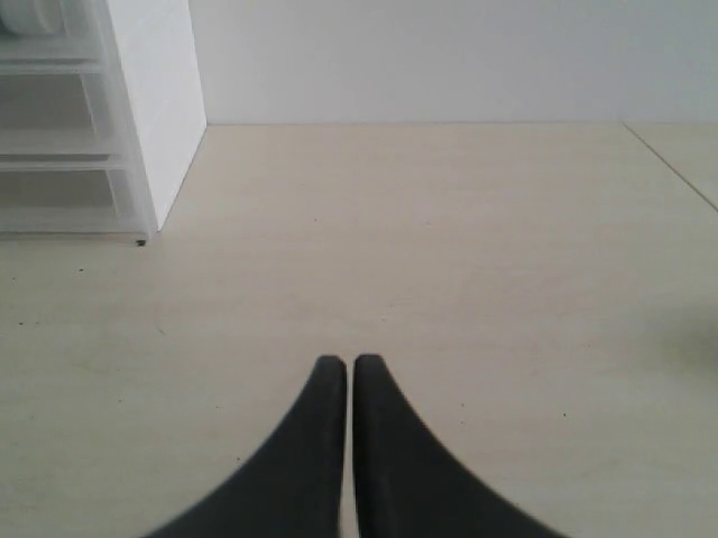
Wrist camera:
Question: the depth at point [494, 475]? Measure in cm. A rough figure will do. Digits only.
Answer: 30

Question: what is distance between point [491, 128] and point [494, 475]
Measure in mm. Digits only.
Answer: 476

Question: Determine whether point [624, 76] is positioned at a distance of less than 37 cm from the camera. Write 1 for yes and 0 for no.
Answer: 0

